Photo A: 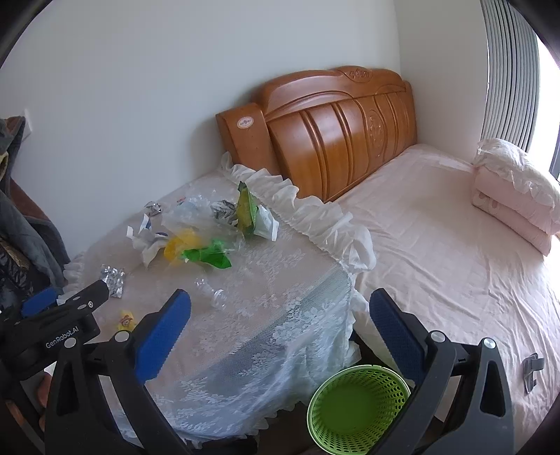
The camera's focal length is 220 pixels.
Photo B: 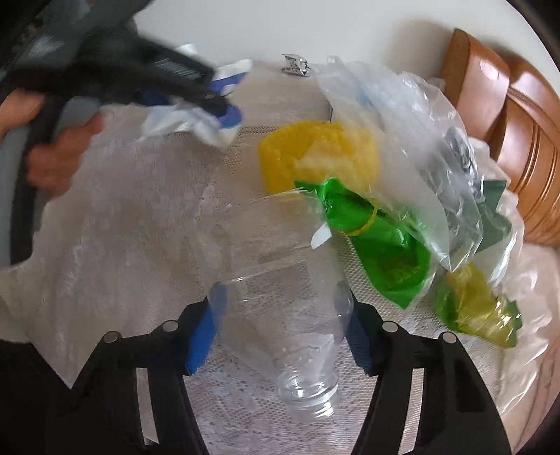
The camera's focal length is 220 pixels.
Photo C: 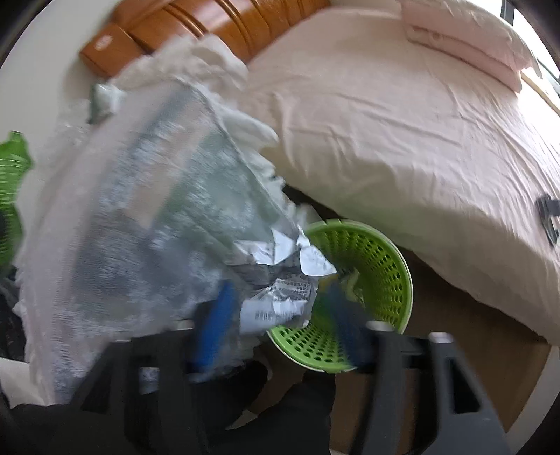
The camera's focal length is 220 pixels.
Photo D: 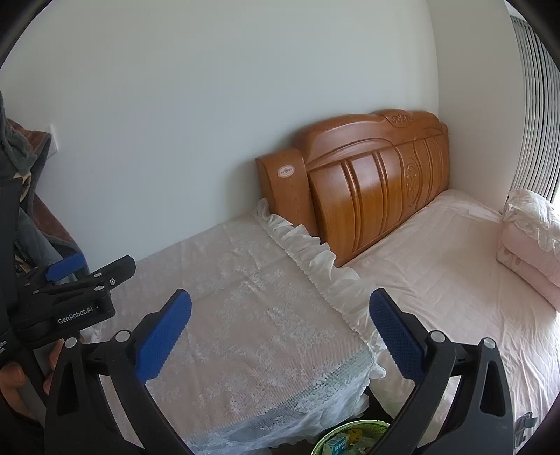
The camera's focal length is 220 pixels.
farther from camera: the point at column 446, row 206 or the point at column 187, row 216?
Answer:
point at column 446, row 206
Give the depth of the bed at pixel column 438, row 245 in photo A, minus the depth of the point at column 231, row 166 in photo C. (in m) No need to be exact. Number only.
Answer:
0.41
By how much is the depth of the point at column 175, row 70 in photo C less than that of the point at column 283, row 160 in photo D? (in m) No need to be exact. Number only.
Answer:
0.46
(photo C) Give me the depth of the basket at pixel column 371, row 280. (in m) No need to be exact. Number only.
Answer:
0.52
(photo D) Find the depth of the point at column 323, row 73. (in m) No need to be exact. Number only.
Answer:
0.65
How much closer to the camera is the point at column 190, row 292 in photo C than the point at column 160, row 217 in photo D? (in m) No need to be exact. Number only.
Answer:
0.31
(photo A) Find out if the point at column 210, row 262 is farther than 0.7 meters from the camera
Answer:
Nope.
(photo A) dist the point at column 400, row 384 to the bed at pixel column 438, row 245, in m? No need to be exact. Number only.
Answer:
0.57
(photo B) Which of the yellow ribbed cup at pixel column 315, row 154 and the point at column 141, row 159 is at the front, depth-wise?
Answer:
yellow ribbed cup at pixel column 315, row 154
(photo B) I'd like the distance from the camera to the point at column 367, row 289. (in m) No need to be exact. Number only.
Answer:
0.13
